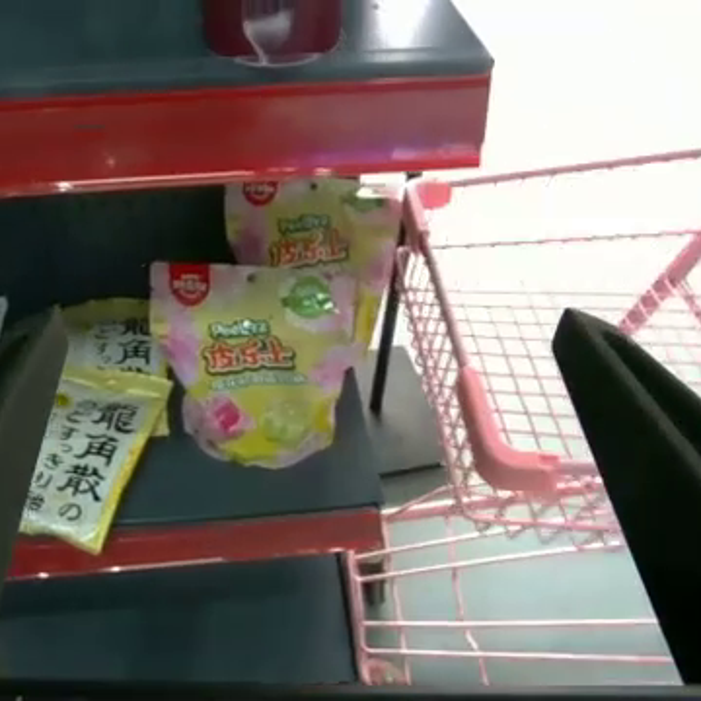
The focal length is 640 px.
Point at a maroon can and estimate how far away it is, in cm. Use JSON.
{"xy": [271, 32], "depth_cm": 27.2}
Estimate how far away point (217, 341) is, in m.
0.551
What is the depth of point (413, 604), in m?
1.000
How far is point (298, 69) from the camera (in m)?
0.282
